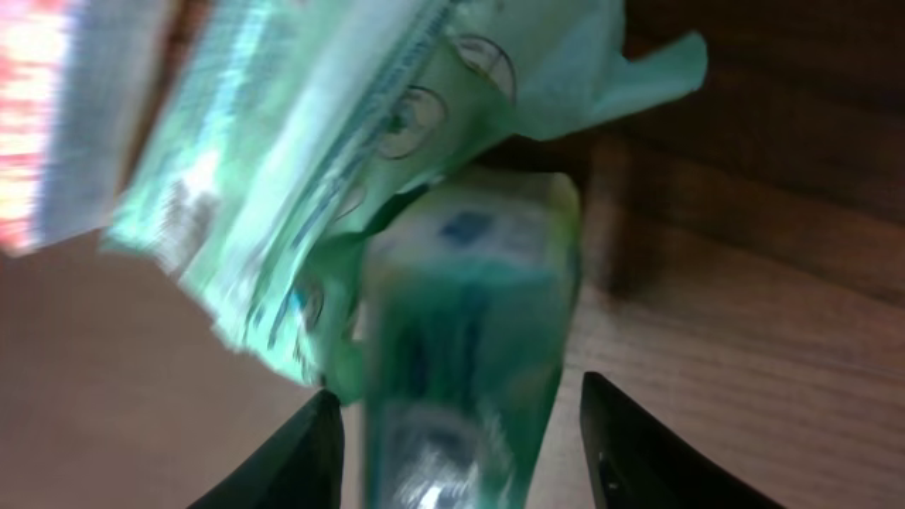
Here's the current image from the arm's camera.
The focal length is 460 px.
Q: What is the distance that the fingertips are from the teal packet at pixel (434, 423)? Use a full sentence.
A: The Euclidean distance from the gripper fingertips to the teal packet at pixel (434, 423) is 0.029 meters.
